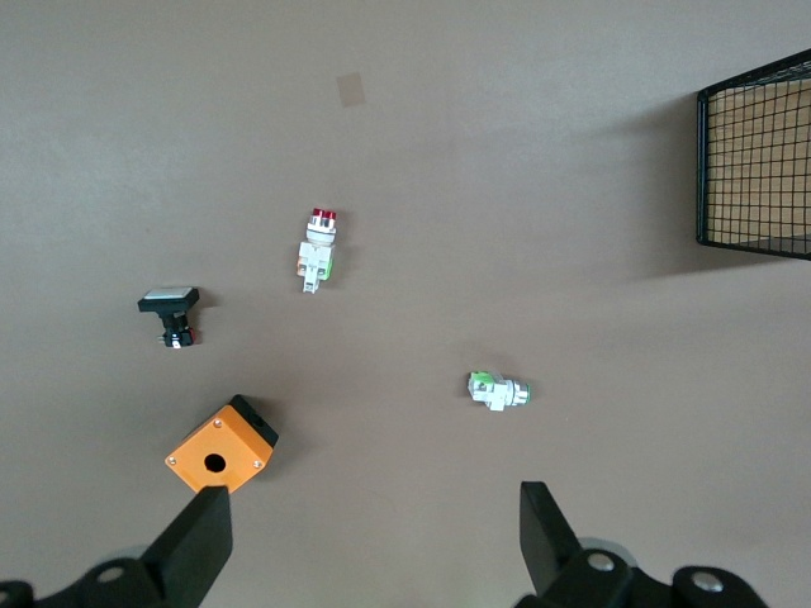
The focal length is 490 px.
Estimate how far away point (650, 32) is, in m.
0.477
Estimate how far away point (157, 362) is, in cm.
53.7
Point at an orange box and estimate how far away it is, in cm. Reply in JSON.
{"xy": [229, 449], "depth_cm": 48.8}
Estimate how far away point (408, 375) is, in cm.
55.0
